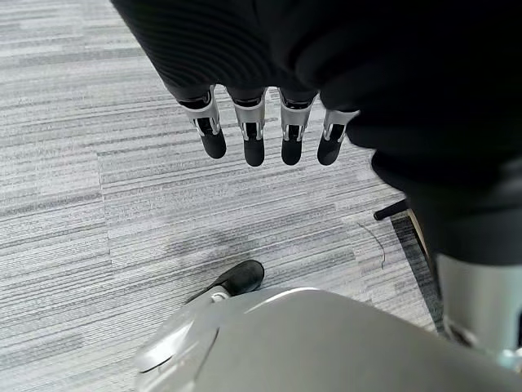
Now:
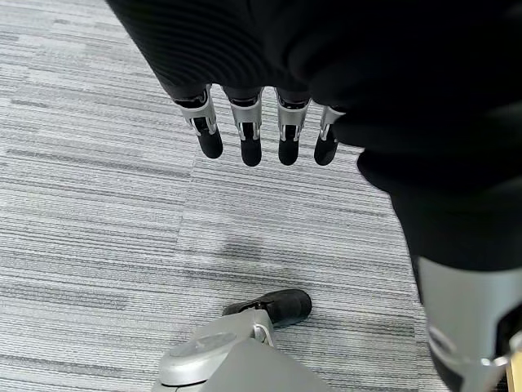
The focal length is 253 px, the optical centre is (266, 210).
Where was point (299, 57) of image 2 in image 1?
on the gripper
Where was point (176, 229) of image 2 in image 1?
[106, 252]
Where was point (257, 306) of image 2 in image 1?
[213, 287]
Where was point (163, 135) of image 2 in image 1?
[55, 163]
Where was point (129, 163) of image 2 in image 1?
[28, 204]
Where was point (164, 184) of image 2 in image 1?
[75, 212]
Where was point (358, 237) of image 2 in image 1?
[285, 195]
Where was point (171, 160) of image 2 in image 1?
[75, 185]
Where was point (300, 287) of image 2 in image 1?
[249, 257]
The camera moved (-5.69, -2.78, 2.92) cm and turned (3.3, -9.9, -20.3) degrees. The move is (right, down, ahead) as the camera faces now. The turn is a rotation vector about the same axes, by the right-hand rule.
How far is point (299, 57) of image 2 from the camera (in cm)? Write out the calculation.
In image 1: it moves with the camera, so can't triangulate
Depth ≈ 6.0 cm
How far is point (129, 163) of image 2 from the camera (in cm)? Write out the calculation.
In image 1: (28, 204)
Lens distortion: small
Corrected for the turn = (28, 204) rotated by (-3.3, 9.9, 20.3) degrees = (112, 154)
Shift in x = 112 - 129 = -17 px
Pixels from centre = 112 - 266 = -154 px
Depth = (focal length * move right - pixels from centre * move ahead) / shift = (253 * (-5.69) - (-154) * 2.92) / (-17) = (-1439.57 - (-449.68)) / (-17) = -989.89 / (-17) = 58.2 cm
